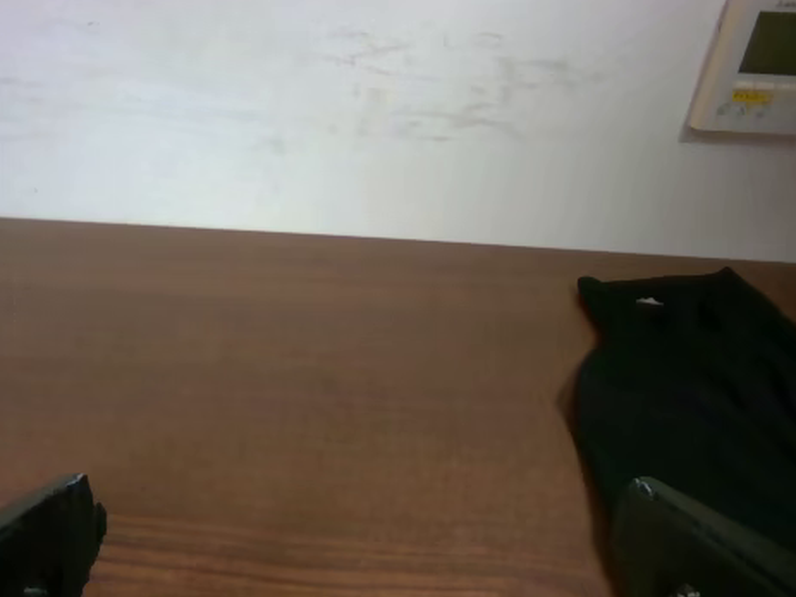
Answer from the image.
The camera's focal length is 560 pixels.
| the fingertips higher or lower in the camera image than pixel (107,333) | lower |
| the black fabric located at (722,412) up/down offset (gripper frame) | 15.9 cm down |
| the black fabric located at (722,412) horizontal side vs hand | right |
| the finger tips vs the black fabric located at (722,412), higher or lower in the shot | lower |
